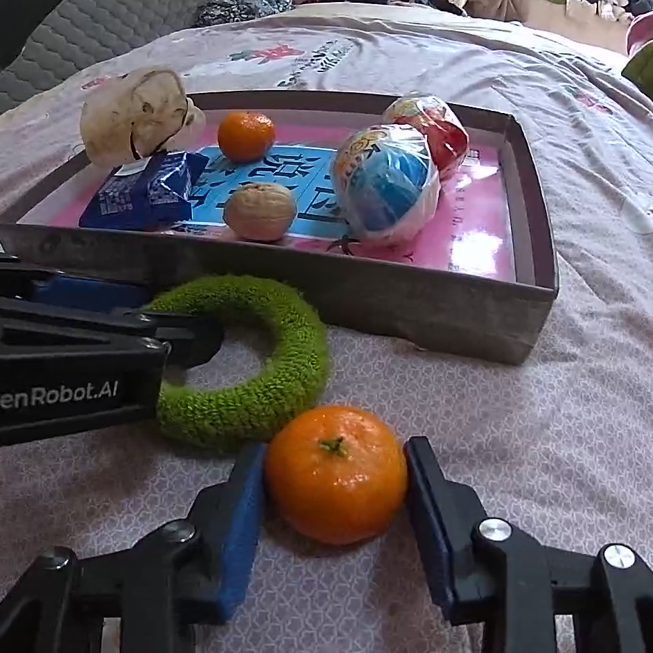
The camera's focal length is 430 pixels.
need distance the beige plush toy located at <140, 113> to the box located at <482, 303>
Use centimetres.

22.7 cm

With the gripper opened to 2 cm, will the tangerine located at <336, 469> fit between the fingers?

no

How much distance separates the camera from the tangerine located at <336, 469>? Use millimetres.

98 mm

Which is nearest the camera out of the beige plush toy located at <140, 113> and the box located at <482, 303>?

the box

